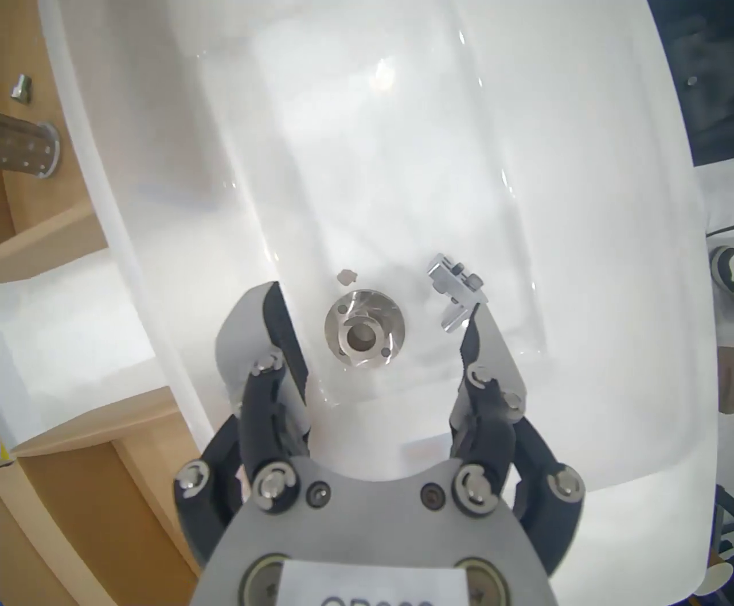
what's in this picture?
A two-finger robot gripper is over a white plastic bin with a few small metal parts in it, and there are wooden compartments off to the left.
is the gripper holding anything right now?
No, nothing gripped
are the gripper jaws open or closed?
Open
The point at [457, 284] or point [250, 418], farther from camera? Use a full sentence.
For the point at [457, 284] versus point [250, 418], the deeper object is the point at [457, 284].
